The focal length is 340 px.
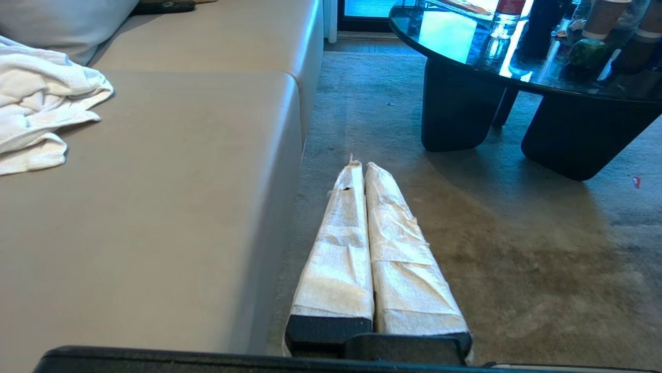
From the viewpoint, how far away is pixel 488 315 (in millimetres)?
785

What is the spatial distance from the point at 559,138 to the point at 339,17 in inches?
61.92

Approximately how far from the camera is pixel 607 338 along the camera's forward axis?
0.749 meters

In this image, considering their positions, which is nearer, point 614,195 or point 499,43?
point 499,43

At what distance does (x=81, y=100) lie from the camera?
0.614 meters

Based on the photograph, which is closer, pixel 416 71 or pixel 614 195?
pixel 614 195

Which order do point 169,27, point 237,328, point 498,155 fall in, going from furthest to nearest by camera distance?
point 498,155 → point 169,27 → point 237,328

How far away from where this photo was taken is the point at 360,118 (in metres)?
1.400

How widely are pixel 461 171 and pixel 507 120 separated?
430 millimetres

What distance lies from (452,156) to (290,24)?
0.714 metres

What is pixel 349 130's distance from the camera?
4.377 ft

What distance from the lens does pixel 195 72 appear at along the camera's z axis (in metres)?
0.755

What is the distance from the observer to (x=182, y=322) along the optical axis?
12.80 inches

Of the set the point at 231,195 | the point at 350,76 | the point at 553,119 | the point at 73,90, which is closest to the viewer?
the point at 231,195

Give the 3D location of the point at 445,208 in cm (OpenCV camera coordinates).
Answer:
(35.8, 4.8, 103.1)

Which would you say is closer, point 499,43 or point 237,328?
point 237,328

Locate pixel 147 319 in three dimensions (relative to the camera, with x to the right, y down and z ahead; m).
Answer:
(-0.178, 0.124, 0.325)

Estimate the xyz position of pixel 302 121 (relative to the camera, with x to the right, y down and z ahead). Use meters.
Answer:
(-0.069, -0.183, 0.857)

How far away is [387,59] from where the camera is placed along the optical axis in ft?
6.061

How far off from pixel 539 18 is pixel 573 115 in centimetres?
32.6

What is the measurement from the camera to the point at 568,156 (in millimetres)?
1106

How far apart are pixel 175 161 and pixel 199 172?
0.047 meters

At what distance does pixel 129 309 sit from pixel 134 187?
0.615ft
